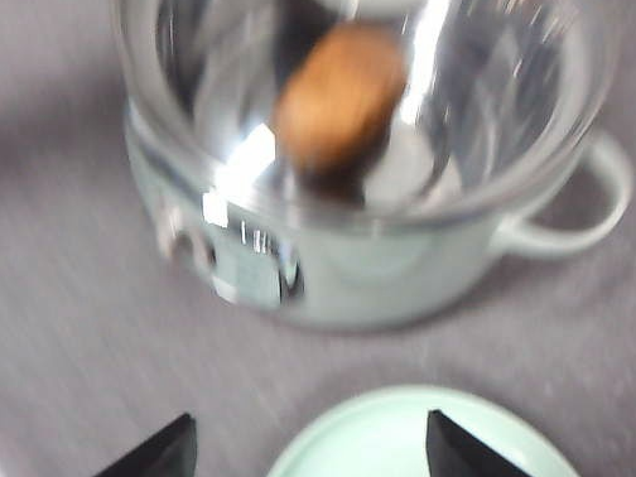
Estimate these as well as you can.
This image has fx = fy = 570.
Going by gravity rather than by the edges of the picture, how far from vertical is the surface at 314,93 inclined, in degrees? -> 73
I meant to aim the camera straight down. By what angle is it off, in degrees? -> 27
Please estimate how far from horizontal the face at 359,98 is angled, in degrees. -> 29
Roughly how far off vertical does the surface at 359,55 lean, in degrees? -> 80
